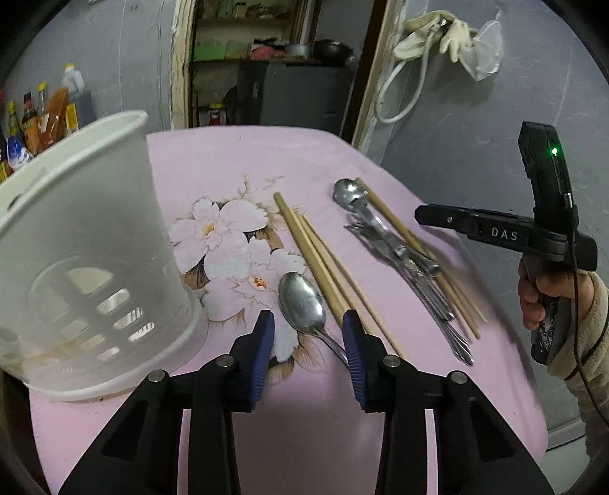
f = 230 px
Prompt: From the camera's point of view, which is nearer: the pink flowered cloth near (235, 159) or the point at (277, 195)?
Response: The point at (277, 195).

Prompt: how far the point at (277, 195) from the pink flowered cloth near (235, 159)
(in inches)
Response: Looks like 3.9 in.

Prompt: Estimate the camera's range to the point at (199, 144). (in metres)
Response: Close to 0.309 m.

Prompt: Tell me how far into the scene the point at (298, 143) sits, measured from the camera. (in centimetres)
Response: About 36.8 cm.

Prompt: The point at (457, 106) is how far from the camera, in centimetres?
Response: That's 54.3 cm.

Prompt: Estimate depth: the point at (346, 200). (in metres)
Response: Somewhere near 0.256 m.

